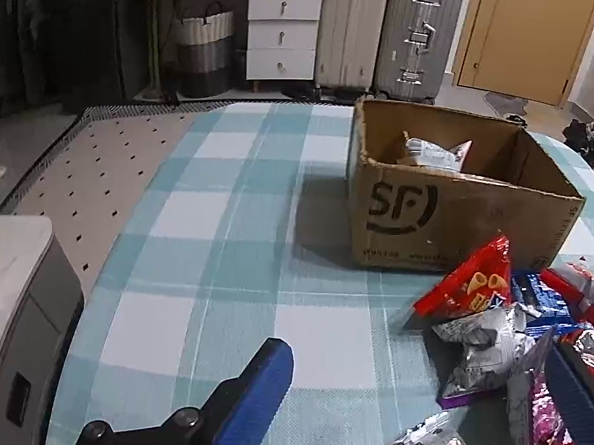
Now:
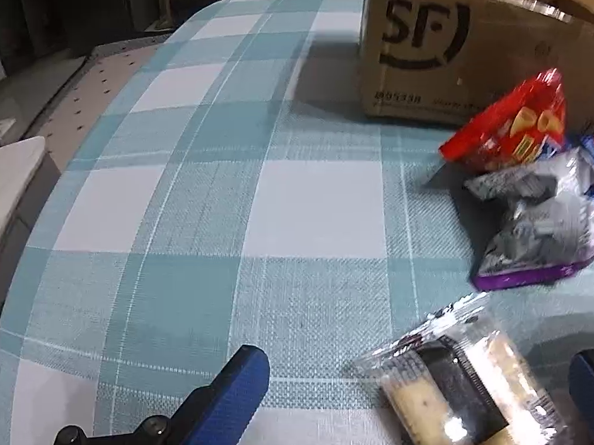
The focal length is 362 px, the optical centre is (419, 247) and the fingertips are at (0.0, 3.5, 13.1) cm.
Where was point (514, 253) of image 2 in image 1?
[467, 384]
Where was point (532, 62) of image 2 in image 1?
[487, 223]
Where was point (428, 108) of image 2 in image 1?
[405, 260]
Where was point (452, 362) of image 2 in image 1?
out of view
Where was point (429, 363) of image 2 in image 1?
out of view
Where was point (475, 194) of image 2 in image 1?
[440, 337]
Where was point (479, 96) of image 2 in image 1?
[445, 250]
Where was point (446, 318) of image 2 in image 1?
[420, 431]
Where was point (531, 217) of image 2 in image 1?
[478, 359]
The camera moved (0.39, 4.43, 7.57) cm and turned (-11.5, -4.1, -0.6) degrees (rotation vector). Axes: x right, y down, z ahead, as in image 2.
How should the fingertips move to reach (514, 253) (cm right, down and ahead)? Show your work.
Same point in image 1: (467, 384)
Lens distortion: too large to triangulate
Depth ~ 17.2 cm
Right of the camera = (x - centre x) * depth / focal length = (514 - 419) * 17.2 / 362 = 4.5 cm
Down from the camera = (y - centre y) * depth / focal length = (253 - 247) * 17.2 / 362 = 0.3 cm
Offset = (right, down, depth) - fingertips = (4.5, 0.3, 17.2) - (0.0, 3.5, 13.1) = (4.5, -3.2, 4.1) cm
Between the fingers? no
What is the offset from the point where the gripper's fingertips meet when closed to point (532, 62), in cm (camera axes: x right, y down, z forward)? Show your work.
Same point in image 1: (487, 223)
Lens distortion: too large to triangulate
Depth ~ 20.9 cm
Right of the camera ~ 7.5 cm
Down from the camera ~ -12.3 cm
Offset = (right, down, depth) - fingertips = (7.5, -12.3, 20.9) - (0.0, 3.5, 13.1) = (7.5, -15.8, 7.8) cm
Between the fingers? no
